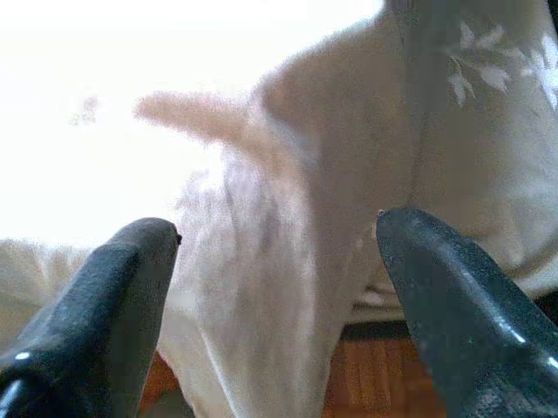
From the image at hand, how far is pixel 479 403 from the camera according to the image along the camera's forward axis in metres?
0.060

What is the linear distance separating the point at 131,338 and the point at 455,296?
6.3 centimetres

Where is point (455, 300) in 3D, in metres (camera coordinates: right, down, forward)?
(0.034, 0.018, 0.066)

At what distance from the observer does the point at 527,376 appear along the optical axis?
5.2 cm

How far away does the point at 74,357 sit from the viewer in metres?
0.053

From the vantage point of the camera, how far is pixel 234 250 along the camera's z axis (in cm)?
14.1

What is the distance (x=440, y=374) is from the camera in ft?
0.234

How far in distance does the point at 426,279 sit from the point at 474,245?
12mm

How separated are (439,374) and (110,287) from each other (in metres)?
0.067

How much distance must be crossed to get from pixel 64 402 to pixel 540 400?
0.071 meters

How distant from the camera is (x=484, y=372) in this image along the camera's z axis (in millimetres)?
59

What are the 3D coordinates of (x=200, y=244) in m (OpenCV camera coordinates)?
(-0.029, 0.016, 0.138)

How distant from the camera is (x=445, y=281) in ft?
0.224

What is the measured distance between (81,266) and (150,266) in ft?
0.043

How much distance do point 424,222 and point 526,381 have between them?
36 mm

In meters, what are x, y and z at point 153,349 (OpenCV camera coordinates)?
(-0.030, 0.036, 0.086)

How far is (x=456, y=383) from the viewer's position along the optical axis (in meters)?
0.066

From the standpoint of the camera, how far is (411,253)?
81mm
